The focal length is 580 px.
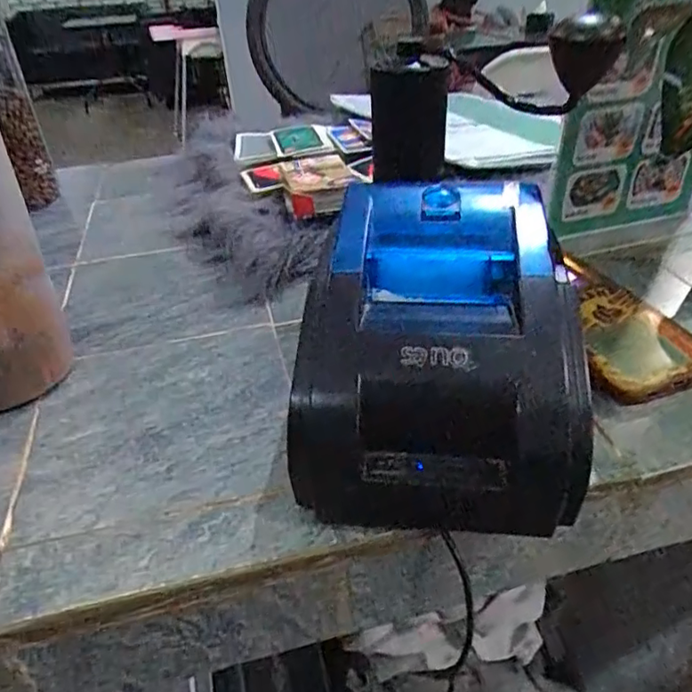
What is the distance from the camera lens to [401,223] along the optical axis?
0.992 feet

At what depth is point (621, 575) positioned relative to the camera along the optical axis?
75.3cm

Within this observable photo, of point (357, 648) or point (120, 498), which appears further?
point (357, 648)

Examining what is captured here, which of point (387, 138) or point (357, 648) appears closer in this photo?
point (387, 138)

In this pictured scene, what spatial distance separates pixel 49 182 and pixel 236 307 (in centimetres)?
33.9

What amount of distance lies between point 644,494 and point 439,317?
14.3 centimetres

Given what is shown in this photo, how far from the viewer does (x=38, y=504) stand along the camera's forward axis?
286 mm

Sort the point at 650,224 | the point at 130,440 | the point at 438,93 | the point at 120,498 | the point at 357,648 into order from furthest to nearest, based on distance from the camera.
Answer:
1. the point at 357,648
2. the point at 650,224
3. the point at 438,93
4. the point at 130,440
5. the point at 120,498

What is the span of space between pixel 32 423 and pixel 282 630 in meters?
0.182

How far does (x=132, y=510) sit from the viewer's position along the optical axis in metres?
0.280

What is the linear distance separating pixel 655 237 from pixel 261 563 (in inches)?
16.84

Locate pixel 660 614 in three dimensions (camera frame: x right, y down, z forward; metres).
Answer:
(0.400, 0.341, 0.741)

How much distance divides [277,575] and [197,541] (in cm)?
3.9

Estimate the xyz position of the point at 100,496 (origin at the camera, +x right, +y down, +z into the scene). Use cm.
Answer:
(-12.2, 7.5, 28.8)

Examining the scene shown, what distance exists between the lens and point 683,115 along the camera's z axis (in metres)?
0.292

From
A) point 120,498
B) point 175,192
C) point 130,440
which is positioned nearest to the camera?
point 120,498

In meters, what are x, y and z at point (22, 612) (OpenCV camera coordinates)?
(-0.133, 0.110, 0.240)

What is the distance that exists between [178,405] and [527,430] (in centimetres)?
20.1

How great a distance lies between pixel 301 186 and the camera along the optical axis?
19.86 inches

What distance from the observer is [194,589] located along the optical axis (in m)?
0.250

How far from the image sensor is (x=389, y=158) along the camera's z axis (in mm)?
423

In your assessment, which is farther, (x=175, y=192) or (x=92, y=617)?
(x=175, y=192)

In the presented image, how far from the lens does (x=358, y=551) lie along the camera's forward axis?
26.5 centimetres
